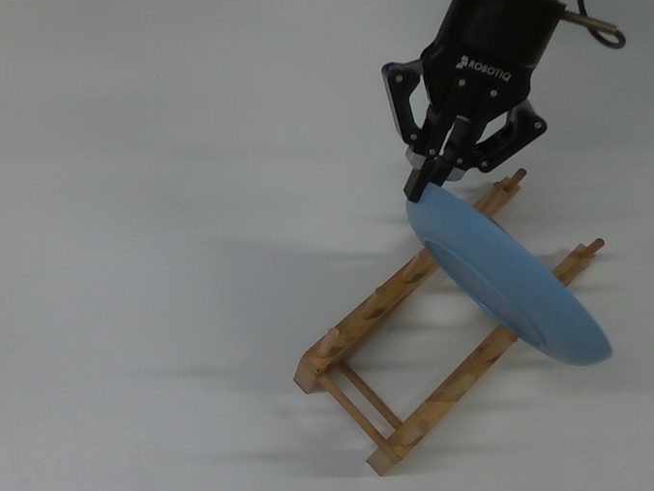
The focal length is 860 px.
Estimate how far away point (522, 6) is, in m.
0.586
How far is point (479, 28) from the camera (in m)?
0.596
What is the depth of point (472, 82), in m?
0.628
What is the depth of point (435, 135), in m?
0.639
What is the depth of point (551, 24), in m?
0.601
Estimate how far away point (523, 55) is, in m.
0.598
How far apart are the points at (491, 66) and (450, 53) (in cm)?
3.3
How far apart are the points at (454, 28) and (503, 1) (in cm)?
3.9
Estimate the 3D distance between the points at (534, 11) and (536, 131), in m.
0.098
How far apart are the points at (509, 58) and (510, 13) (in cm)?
3.1
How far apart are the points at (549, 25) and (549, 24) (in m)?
0.002
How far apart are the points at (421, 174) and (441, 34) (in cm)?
10.7
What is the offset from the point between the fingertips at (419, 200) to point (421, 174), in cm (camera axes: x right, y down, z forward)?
-0.2, -2.0, -1.6
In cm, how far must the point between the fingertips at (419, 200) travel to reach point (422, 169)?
2.9
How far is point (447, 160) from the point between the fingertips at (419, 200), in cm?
4.0
